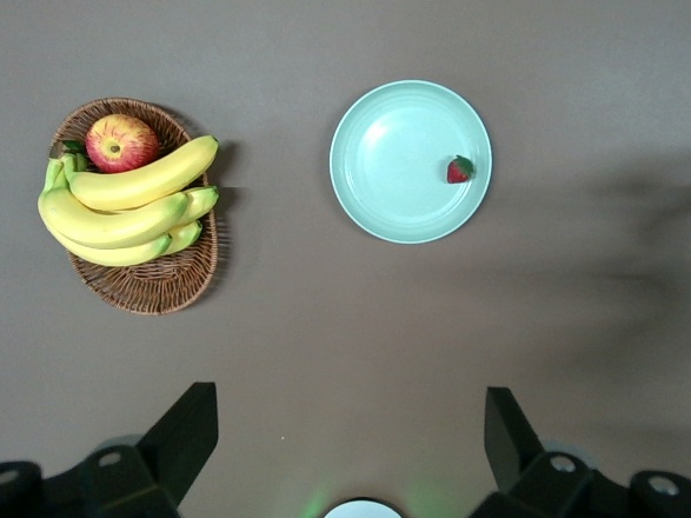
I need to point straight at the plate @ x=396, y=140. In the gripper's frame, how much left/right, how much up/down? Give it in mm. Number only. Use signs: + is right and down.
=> (29, -151)
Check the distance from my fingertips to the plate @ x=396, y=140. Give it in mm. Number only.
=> 448
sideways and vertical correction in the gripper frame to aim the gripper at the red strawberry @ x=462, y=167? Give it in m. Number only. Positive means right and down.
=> (0.109, -0.116)
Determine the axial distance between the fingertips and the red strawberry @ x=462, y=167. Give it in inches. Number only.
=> 15.8
